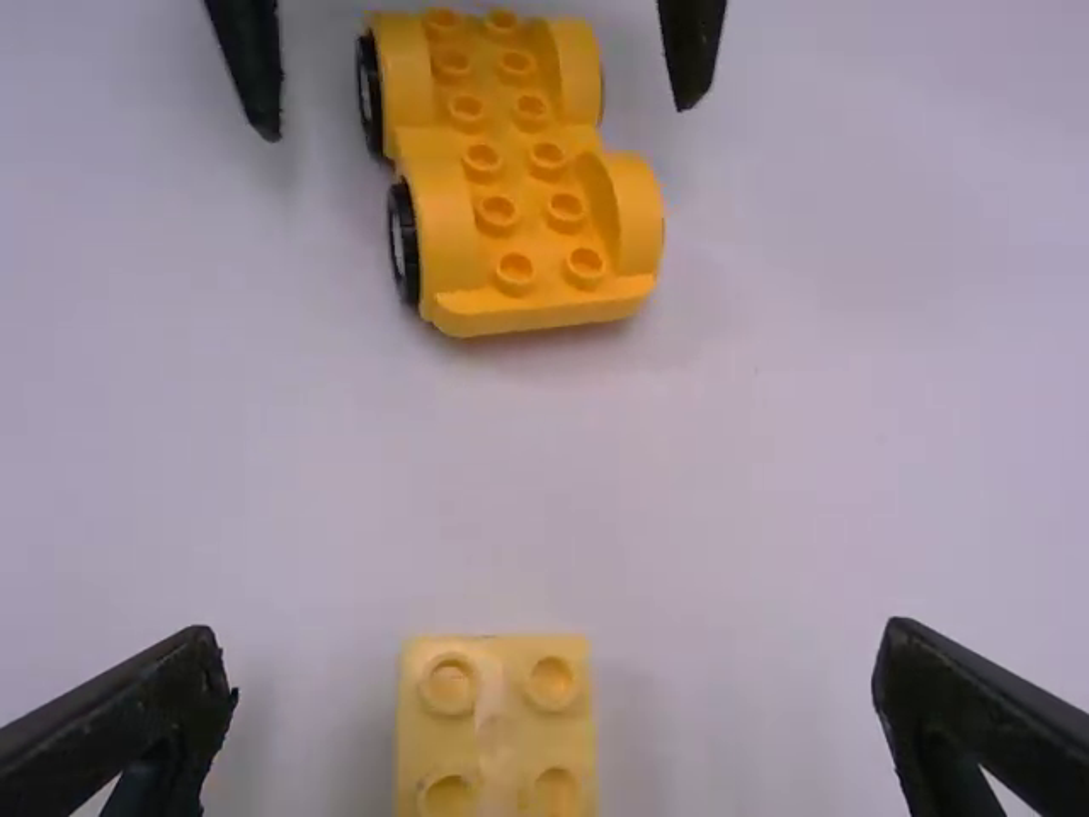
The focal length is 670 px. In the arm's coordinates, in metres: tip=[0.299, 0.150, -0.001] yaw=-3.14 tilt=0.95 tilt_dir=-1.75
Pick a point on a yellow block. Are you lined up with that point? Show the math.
Yellow block: pixel (497, 741)
Where the gripper would land, going straight down: (525, 675)
Offset right in the image ≈ -0.004 m
Offset up in the image ≈ -0.010 m
Image right, in the arm's axes = (cos(yaw), sin(yaw)) = (cos(-3.14), sin(-3.14)) = (-1.000, -0.002)
Image up, in the arm's axes = (-sin(yaw), cos(yaw)) = (0.002, -1.000)
Move = offset right * image right + offset up * image up = -0.004 * (-1.000, -0.002) + (-0.010) * (0.002, -1.000) = (0.004, 0.010) m
New position = tip + move = (0.299, 0.150) + (0.004, 0.010) = (0.303, 0.160) m
Length of the move = sqrt(0.004^2 + 0.010^2) = 0.011 m
Lined up (within 0.02 m)? 0.011 < 0.02, so yes
